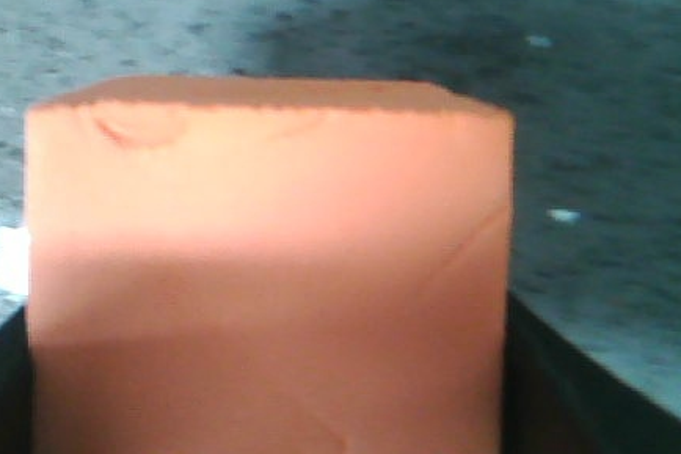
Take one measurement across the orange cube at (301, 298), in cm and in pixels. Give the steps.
Physical span: about 5.2 cm
Opposite edges: (29, 298), (506, 298)
Span in pixels = 506 - 29 = 477 px
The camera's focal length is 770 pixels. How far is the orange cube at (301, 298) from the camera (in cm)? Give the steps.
Depth = focal length * physical span / span in pixels = 770 * 5.2 / 477 = 8.4 cm
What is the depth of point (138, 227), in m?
0.08
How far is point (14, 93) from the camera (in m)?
0.18
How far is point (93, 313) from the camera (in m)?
0.08
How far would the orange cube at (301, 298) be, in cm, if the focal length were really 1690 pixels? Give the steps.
Depth = focal length * physical span / span in pixels = 1690 * 5.2 / 477 = 18.4 cm
